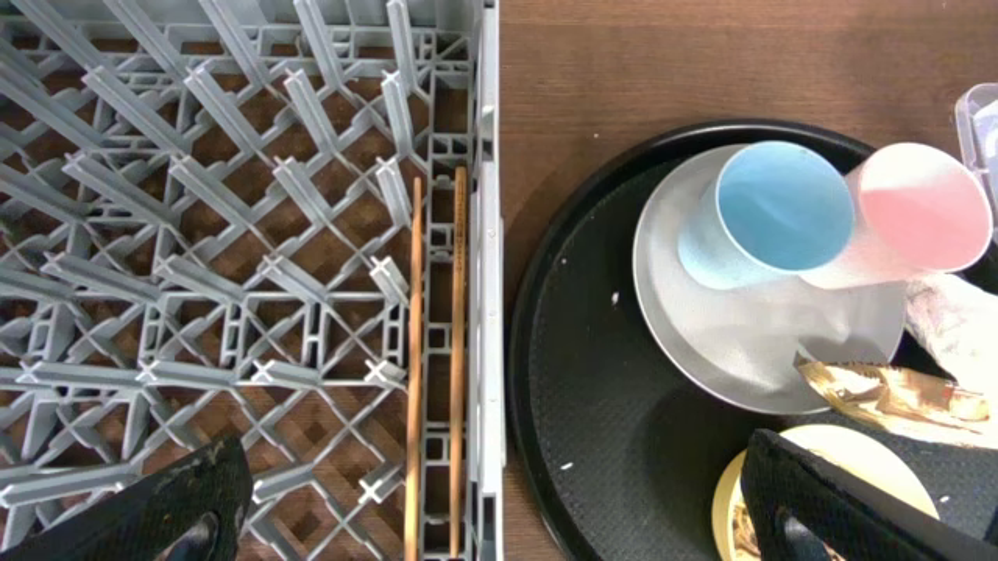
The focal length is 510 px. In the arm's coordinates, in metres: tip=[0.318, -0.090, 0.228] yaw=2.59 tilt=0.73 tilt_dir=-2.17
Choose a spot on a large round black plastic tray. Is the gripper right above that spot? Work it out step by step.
Large round black plastic tray: at (629, 441)
Going straight down, the gripper lands at: (482, 440)
Gap right in the picture ≈ 0.095 m
Gap up in the picture ≈ -0.002 m
Picture right, in the arm's axes = (cos(yaw), sin(yaw)) = (cos(2.59), sin(2.59)) = (-0.852, 0.524)
Picture up, in the arm's axes = (-sin(yaw), cos(yaw)) = (-0.524, -0.852)
Move = gap right × picture right + gap up × picture up = 0.095 × (-0.852, 0.524) + (-0.002) × (-0.524, -0.852) = (-0.080, 0.051) m
Target = tip + move = (0.318, -0.090) + (-0.080, 0.051) = (0.238, -0.039) m
Distance to move = √((-0.080)² + 0.051²) = 0.095 m
Lined up (within 0.02 m)? 0.095 ≥ 0.02, so no
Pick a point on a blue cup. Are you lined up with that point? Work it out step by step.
Blue cup: at (767, 228)
Going straight down, the gripper lands at: (482, 440)
Gap right in the picture ≈ 0.168 m
Gap up in the picture ≈ 0.121 m
Picture right, in the arm's axes = (cos(yaw), sin(yaw)) = (cos(2.59), sin(2.59)) = (-0.852, 0.524)
Picture up, in the arm's axes = (-sin(yaw), cos(yaw)) = (-0.524, -0.852)
Move = gap right × picture right + gap up × picture up = 0.168 × (-0.852, 0.524) + 0.121 × (-0.524, -0.852) = (-0.207, -0.015) m
Target = tip + move = (0.318, -0.090) + (-0.207, -0.015) = (0.111, -0.105) m
Distance to move = √((-0.207)² + (-0.015)²) = 0.208 m
Lined up (within 0.02 m)? 0.208 ≥ 0.02, so no
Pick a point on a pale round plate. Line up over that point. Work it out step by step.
Pale round plate: at (729, 334)
Going straight down, the gripper lands at: (482, 440)
Gap right in the picture ≈ 0.167 m
Gap up in the picture ≈ 0.068 m
Picture right, in the arm's axes = (cos(yaw), sin(yaw)) = (cos(2.59), sin(2.59)) = (-0.852, 0.524)
Picture up, in the arm's axes = (-sin(yaw), cos(yaw)) = (-0.524, -0.852)
Move = gap right × picture right + gap up × picture up = 0.167 × (-0.852, 0.524) + 0.068 × (-0.524, -0.852) = (-0.178, 0.030) m
Target = tip + move = (0.318, -0.090) + (-0.178, 0.030) = (0.140, -0.060) m
Distance to move = √((-0.178)² + 0.030²) = 0.181 m
Lined up before moving (within 0.02 m)? 0.181 ≥ 0.02, so no
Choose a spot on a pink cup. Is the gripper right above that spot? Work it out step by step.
Pink cup: at (923, 209)
Going straight down, the gripper lands at: (482, 440)
Gap right in the picture ≈ 0.244 m
Gap up in the picture ≈ 0.126 m
Picture right, in the arm's axes = (cos(yaw), sin(yaw)) = (cos(2.59), sin(2.59)) = (-0.852, 0.524)
Picture up, in the arm's axes = (-sin(yaw), cos(yaw)) = (-0.524, -0.852)
Move = gap right × picture right + gap up × picture up = 0.244 × (-0.852, 0.524) + 0.126 × (-0.524, -0.852) = (-0.274, 0.021) m
Target = tip + move = (0.318, -0.090) + (-0.274, 0.021) = (0.044, -0.069) m
Distance to move = √((-0.274)² + 0.021²) = 0.275 m
Lined up (within 0.02 m)? 0.275 ≥ 0.02, so no
